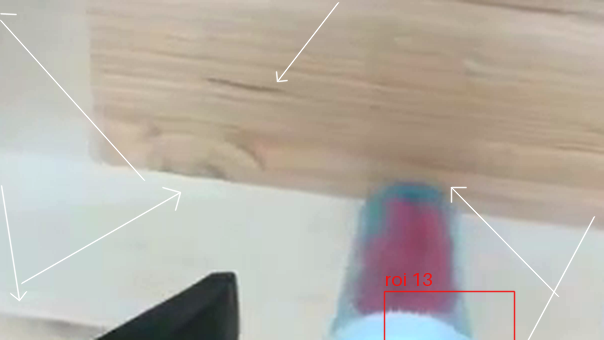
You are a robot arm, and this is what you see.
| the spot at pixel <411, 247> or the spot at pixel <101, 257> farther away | the spot at pixel <101, 257> |
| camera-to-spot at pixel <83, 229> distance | 156 mm |
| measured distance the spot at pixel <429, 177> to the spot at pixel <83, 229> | 81 mm |
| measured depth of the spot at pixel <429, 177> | 138 mm |
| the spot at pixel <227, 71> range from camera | 137 mm |
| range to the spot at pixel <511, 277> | 144 mm |
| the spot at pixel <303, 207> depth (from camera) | 145 mm |
